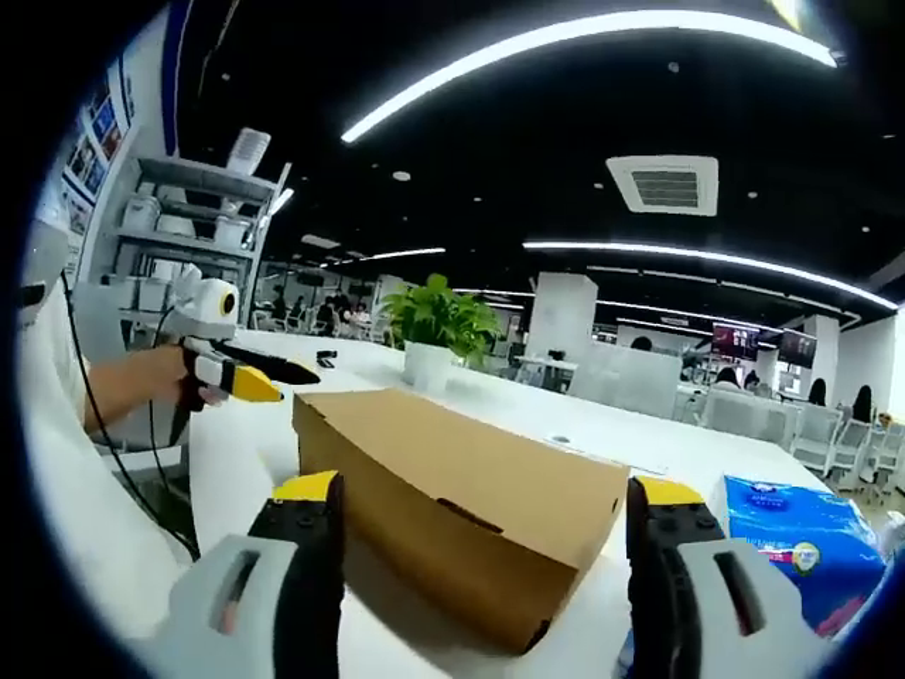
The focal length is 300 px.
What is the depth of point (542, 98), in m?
1.587
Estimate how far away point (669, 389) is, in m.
0.979
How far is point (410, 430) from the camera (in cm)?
24.3
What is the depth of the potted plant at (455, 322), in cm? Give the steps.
Actual span: about 27.6 cm
Edges: (405, 347), (489, 306)
Apparent span = sqrt((489 - 405)^2 + (347 - 306)^2) = 93 px
Depth = focal length * actual span / apparent span = 300 * 27.6 / 93 = 89.0 cm
